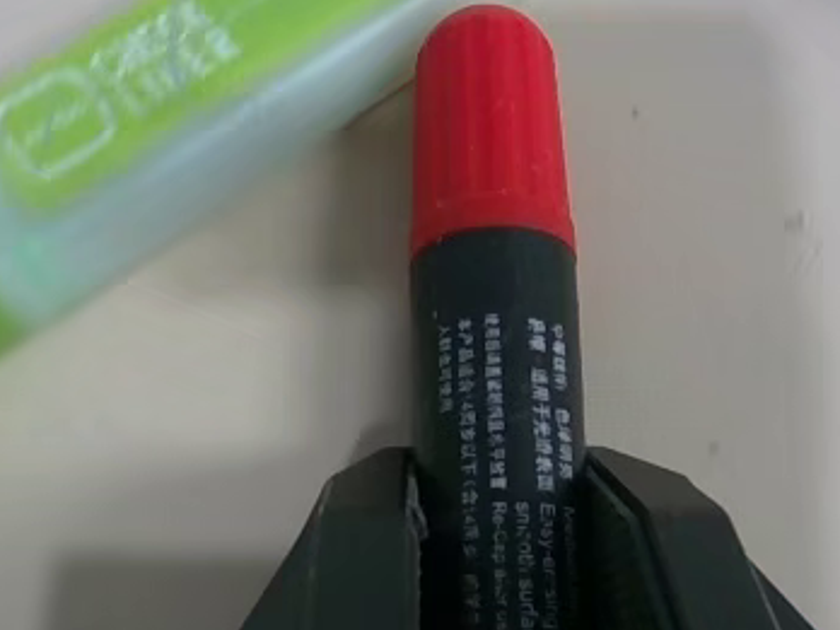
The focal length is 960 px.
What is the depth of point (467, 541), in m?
0.087
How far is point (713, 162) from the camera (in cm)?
11.9
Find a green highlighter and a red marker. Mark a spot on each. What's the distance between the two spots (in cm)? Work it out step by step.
Green highlighter: pixel (76, 158), depth ≈ 10.1 cm
Red marker: pixel (498, 426), depth ≈ 9.1 cm
Offset across the image ≈ 5.2 cm
Depth offset = 10.1 - 9.1 = 1.0 cm
Total distance = √(offset across the image² + depth offset²) = √(5.2² + 1.0²) = 5.3 cm
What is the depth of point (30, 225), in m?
0.099
